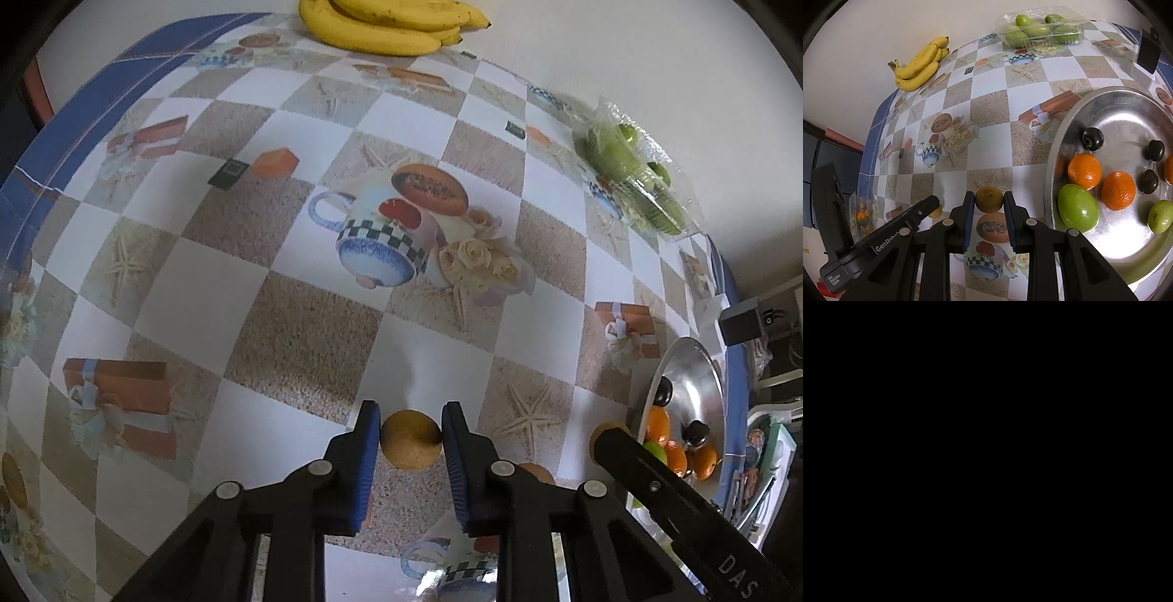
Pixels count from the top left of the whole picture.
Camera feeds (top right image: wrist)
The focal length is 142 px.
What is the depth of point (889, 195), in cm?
28.4
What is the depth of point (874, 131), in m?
0.475
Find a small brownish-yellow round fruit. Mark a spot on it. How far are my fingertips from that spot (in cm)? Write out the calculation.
Where the fingertips would meet: at (988, 198), depth: about 12.9 cm
Small brownish-yellow round fruit: at (989, 199), depth: about 11.3 cm
Forward = object depth - fingertip depth = 11.3 - 12.9 = -1.6 cm
Right of the fingertips: about 0.1 cm
Down from the fingertips: about -0.3 cm
Distance = sqrt(forward^2 + right^2 + down^2) = sqrt((-1.6)^2 + 0.1^2 + (-0.3)^2) = 1.6 cm
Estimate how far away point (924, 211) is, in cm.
14.6
